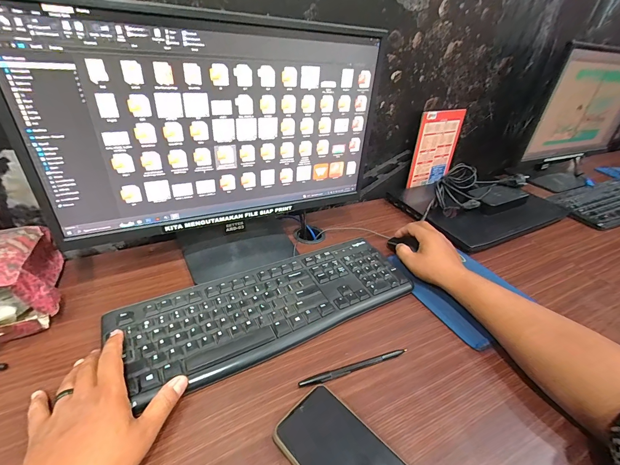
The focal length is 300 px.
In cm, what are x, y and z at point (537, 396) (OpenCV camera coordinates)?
(27.8, 20.1, 36.9)

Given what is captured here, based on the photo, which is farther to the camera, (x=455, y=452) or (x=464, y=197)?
(x=464, y=197)

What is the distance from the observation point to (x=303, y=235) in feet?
2.094

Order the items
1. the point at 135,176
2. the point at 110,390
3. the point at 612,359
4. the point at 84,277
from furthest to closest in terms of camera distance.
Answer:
the point at 84,277 → the point at 135,176 → the point at 612,359 → the point at 110,390

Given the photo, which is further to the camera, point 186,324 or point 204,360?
point 186,324

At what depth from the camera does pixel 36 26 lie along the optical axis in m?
0.302

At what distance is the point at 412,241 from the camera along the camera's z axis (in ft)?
1.789

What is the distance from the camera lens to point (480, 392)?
37.3 centimetres

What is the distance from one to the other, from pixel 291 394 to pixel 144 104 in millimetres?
395

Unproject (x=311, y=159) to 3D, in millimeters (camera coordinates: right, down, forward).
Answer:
(3, -128, 526)

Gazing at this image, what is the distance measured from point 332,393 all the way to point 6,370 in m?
0.384

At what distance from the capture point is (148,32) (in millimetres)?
343

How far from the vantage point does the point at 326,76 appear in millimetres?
463

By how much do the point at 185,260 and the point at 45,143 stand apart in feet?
0.823

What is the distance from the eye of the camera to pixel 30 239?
1.399 ft

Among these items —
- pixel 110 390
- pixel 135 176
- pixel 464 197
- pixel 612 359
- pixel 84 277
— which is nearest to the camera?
pixel 110 390

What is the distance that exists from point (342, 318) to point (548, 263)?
0.477m

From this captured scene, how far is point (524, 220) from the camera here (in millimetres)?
718

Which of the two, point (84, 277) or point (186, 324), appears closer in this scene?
point (186, 324)

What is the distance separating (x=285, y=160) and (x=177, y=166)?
0.168 metres

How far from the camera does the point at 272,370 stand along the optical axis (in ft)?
1.223

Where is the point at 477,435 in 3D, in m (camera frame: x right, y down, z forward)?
(0.186, 0.225, 0.334)

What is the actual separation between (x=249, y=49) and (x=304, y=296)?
0.349m
